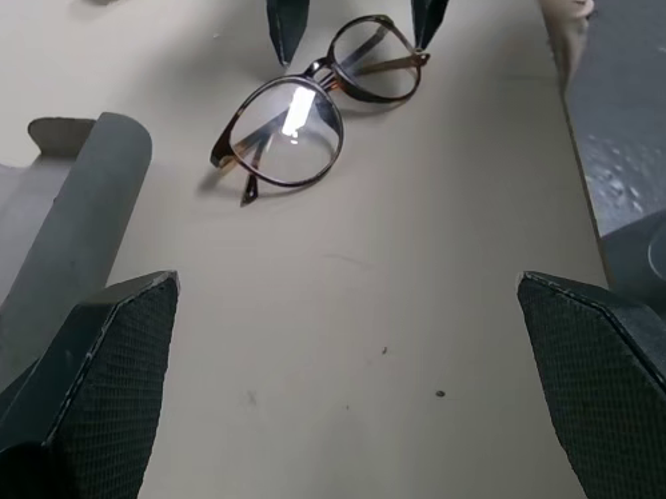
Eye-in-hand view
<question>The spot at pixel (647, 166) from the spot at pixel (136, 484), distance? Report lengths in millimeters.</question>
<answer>1224mm.</answer>
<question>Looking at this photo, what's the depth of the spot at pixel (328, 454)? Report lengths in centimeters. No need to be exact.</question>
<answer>16cm.</answer>
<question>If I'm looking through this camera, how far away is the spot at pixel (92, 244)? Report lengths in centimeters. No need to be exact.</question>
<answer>20cm.</answer>
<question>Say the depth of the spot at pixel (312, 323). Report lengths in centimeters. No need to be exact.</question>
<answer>19cm.</answer>
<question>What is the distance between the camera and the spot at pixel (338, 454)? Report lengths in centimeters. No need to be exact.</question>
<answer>16cm.</answer>
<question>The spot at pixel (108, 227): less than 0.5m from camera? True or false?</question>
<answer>True.</answer>
